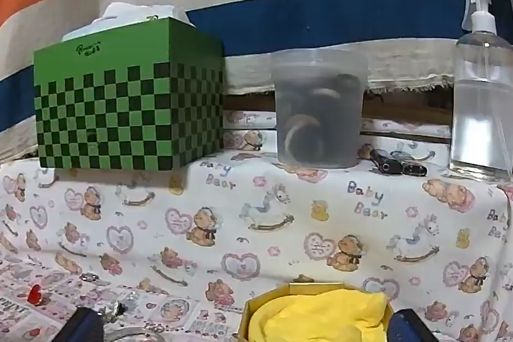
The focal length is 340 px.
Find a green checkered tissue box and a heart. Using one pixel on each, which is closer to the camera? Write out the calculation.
Green checkered tissue box: pixel (131, 96), depth ≈ 26.4 cm
Heart: pixel (244, 267), depth ≈ 30.7 cm
Compare the depths: 26.4 < 30.7
Closer to the camera: green checkered tissue box
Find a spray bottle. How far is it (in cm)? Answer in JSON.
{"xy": [484, 72], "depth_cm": 24.2}
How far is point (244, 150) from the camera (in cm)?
37.6
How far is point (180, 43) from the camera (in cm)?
25.8
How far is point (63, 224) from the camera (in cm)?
35.2
